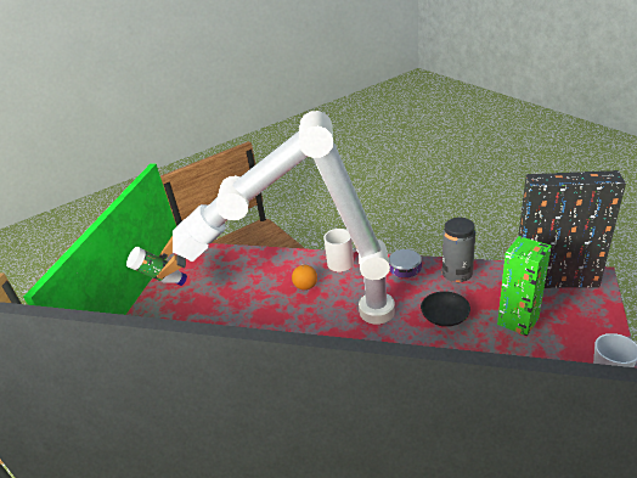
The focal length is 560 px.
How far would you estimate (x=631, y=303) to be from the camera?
100.51 inches

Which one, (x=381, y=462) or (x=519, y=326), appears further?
(x=519, y=326)

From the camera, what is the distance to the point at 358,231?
3.876 ft

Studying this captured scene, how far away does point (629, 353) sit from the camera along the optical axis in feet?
3.536

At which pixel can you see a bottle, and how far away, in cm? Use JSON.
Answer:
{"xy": [153, 266], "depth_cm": 123.6}

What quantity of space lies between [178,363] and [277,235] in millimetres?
1761

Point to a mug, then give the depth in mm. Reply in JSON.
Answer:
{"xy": [340, 252], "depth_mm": 1457}

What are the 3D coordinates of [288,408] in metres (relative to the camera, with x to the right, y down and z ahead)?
(-0.040, 0.227, 0.744)

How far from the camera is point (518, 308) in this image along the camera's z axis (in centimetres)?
121.2

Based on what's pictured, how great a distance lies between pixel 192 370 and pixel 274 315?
64.0cm

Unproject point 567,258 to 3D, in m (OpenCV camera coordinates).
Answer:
(0.570, 0.045, 1.298)

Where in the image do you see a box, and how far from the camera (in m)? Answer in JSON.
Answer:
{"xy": [523, 285], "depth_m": 1.171}

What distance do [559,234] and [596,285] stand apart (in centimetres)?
18.2

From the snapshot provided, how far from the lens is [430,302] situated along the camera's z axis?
1.340 metres

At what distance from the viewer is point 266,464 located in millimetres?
845

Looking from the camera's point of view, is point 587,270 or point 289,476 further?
point 587,270

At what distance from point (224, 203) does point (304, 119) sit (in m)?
0.231

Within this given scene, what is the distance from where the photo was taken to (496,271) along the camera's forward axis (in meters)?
1.424

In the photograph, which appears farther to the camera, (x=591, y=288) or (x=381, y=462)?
(x=591, y=288)

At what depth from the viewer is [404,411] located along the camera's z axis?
2.258 feet
